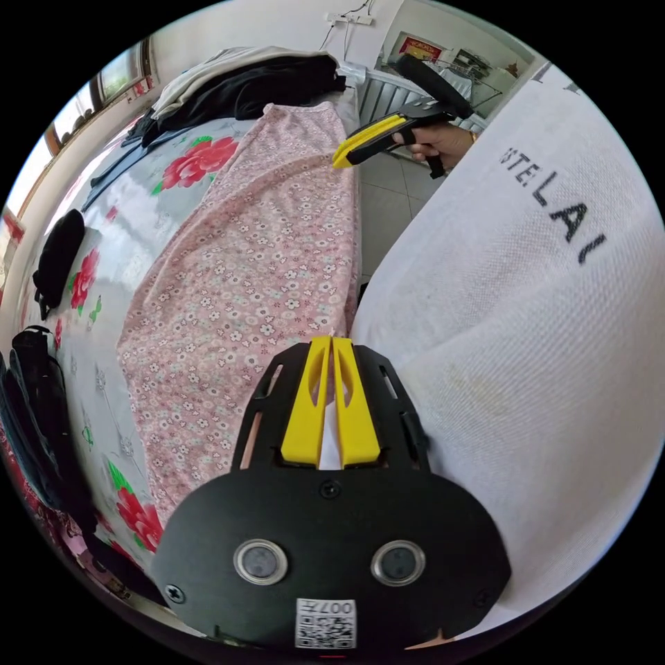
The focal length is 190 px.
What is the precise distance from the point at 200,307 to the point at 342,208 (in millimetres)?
220

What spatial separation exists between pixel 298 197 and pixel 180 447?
34.7 centimetres

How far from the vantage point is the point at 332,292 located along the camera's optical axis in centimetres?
20.4

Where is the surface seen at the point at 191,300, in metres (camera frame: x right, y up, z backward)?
(-0.164, 0.043, -0.186)

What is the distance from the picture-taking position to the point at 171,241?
0.19 meters

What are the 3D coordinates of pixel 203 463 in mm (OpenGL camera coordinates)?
(-145, -139, -158)

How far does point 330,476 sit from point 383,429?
0.094ft

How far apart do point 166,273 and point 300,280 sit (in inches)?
6.78

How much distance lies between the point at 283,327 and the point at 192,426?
0.15 m

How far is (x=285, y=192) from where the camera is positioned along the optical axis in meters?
0.22

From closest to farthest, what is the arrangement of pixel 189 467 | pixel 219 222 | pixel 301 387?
1. pixel 301 387
2. pixel 189 467
3. pixel 219 222

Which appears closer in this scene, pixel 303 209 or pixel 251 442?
pixel 251 442

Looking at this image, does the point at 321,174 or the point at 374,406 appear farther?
the point at 321,174

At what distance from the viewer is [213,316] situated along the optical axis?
0.19 m

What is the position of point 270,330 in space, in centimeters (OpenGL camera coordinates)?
(-6.5, 0.8, -19.3)

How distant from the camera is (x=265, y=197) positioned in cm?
21.4

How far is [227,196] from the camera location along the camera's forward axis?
0.21m

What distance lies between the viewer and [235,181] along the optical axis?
217 mm

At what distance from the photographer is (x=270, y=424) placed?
0.07 meters

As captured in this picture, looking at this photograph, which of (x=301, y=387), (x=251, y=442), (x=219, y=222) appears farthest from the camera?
(x=219, y=222)

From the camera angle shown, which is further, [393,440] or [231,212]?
[231,212]

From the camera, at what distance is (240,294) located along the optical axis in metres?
0.20

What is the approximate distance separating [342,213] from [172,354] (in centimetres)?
27.4
